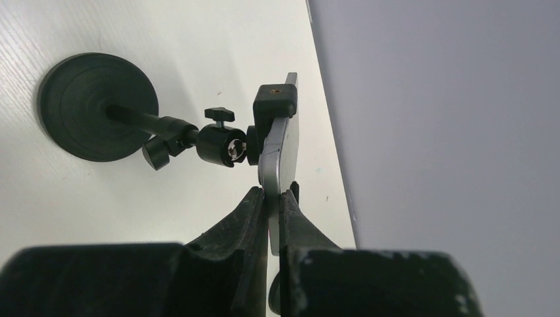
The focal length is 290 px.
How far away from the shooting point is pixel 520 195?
47.8 cm

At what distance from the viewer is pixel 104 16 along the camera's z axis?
0.30 metres

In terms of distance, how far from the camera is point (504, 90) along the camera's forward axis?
41.6cm

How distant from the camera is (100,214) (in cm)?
32.4

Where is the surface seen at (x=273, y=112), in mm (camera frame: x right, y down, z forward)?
(-6, -28, 161)

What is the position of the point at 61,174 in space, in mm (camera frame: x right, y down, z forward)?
(-229, 13, 292)

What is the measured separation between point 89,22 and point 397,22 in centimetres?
42.5

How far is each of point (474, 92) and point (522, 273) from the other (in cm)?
38.1

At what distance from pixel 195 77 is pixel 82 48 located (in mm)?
128

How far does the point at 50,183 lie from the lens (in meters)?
0.29

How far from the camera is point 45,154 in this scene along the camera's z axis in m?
0.28

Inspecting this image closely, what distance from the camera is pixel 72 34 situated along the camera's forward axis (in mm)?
281

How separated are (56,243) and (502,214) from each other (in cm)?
67.3

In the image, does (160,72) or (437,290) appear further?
(160,72)

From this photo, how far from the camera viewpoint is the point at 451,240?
0.62 m

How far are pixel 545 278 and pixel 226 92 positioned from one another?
0.66 meters

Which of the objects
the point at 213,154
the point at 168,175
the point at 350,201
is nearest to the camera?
the point at 213,154

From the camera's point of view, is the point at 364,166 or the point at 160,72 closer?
the point at 160,72

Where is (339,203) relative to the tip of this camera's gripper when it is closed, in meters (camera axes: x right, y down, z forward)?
(0.143, 0.088, 0.568)

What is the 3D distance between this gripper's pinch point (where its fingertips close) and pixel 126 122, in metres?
0.21

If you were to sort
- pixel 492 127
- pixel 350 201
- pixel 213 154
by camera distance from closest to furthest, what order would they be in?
pixel 213 154 → pixel 492 127 → pixel 350 201

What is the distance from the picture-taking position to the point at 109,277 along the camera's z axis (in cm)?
3.1

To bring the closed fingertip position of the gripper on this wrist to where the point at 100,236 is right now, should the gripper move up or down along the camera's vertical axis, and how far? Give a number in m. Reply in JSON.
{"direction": "down", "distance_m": 0.069}

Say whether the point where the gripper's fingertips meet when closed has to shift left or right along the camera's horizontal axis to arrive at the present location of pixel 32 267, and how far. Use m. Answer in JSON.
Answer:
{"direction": "left", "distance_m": 0.024}

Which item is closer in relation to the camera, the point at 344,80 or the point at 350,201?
the point at 344,80

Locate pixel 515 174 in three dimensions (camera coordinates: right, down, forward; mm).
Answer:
(381, 20, 466)

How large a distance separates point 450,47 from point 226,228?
0.47m
